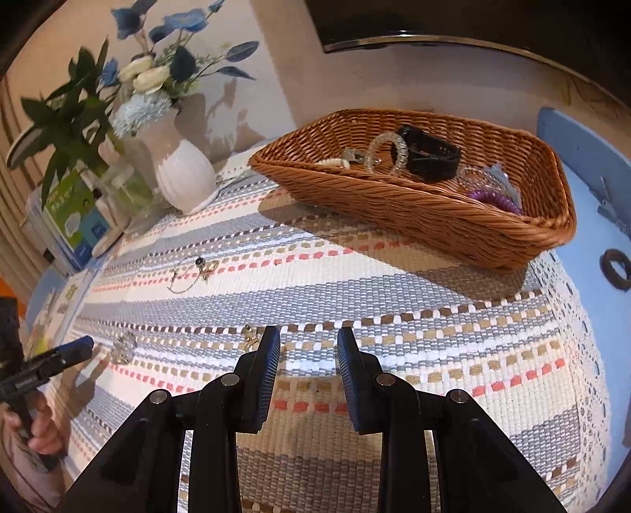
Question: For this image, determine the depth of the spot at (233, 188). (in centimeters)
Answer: 37.0 cm

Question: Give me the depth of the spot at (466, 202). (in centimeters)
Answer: 10.3 cm

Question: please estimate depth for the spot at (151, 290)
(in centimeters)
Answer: 25.5 cm

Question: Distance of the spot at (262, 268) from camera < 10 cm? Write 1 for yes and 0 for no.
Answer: 0

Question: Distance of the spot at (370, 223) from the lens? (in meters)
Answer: 0.204 m

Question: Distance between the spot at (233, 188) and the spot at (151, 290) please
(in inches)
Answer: 8.2 in

